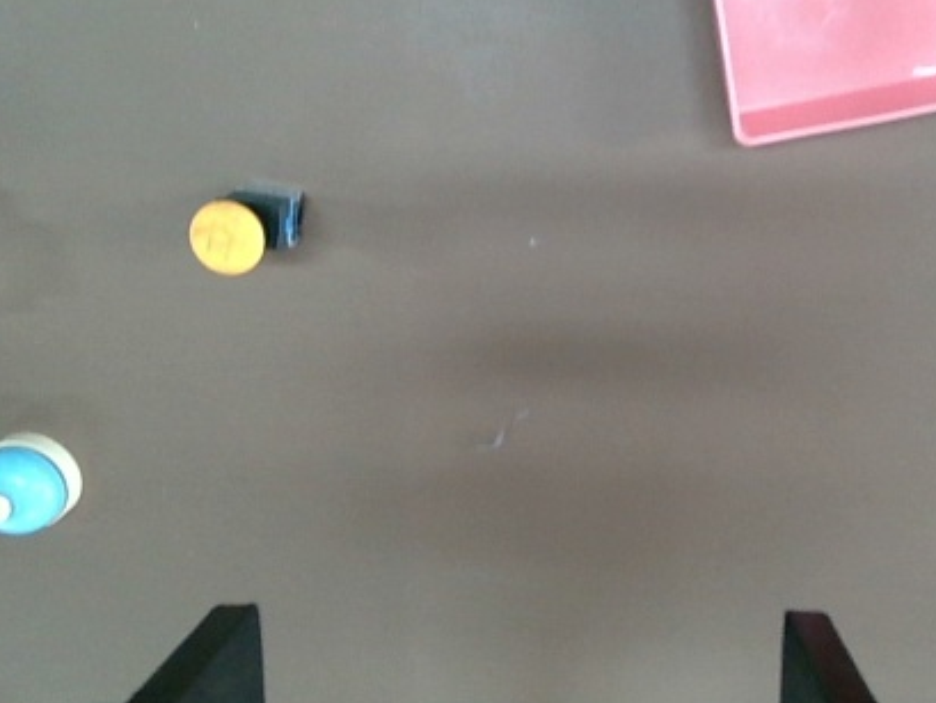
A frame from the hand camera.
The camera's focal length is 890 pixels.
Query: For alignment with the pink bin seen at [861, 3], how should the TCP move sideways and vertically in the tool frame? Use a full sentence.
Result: Aligning the claw with the pink bin in the gripper frame takes 16.8 centimetres to the right and 19.3 centimetres up.
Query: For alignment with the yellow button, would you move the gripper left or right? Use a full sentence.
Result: The yellow button lies to the gripper's left.
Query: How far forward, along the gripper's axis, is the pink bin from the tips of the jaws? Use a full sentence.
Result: Only counting the approach direction, the pink bin is forward of the fingertip plane by 35.8 centimetres.
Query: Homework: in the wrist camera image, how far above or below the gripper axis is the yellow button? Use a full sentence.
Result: Aligning the fingers with the yellow button, as seen in the wrist camera, takes a vertical move of 6.6 centimetres up.
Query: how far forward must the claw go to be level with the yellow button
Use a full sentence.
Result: The forward distance from the fingertips along the tool axis to the yellow button is 30.5 centimetres.
